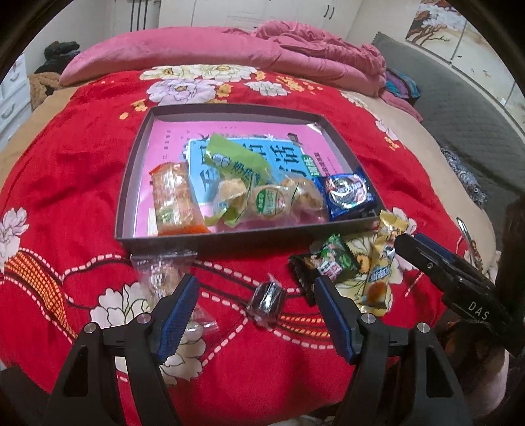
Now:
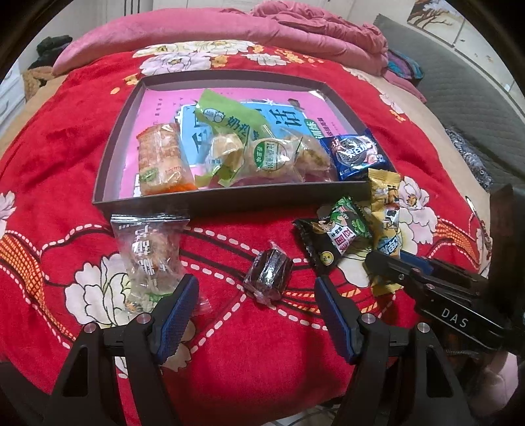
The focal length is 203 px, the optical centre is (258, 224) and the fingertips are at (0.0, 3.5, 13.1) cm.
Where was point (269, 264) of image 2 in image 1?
[267, 295]
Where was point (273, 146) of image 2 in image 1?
[272, 193]
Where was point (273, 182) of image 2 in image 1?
[271, 225]
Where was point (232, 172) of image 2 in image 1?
[236, 213]
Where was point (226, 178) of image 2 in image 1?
[231, 218]
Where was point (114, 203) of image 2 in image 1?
[134, 240]
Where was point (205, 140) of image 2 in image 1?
[211, 178]
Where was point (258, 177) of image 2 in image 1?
[259, 220]
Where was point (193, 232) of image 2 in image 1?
[203, 266]
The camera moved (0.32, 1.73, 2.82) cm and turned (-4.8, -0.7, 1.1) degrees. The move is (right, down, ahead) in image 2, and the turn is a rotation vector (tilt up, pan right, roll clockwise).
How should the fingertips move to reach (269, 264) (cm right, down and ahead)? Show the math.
In image 1: (267, 295)
Lens distortion: too large to triangulate
Depth by eye ≈ 13.4 cm
Right of the camera = (x − centre x) × depth ÷ focal length = (269 − 258) × 13.4 ÷ 203 = 0.7 cm
Down from the camera = (y − centre y) × depth ÷ focal length = (264 − 224) × 13.4 ÷ 203 = 2.6 cm
From the fingertips = (right, down, depth) − fingertips = (0.7, 2.6, 13.4) − (0.0, 3.5, 13.1) = (0.7, -0.9, 0.3) cm
Would closing now pinch that exact spot? maybe
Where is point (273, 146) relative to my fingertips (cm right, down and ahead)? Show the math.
In image 1: (272, 193)
Lens distortion: too large to triangulate
Depth by eye ≈ 14.9 cm
Right of the camera ≈ 1.1 cm
Down from the camera ≈ -6.0 cm
From the fingertips = (right, down, depth) − fingertips = (1.1, -6.0, 14.9) − (0.0, 3.5, 13.1) = (1.1, -9.5, 1.8) cm
Would closing now pinch that exact spot? no
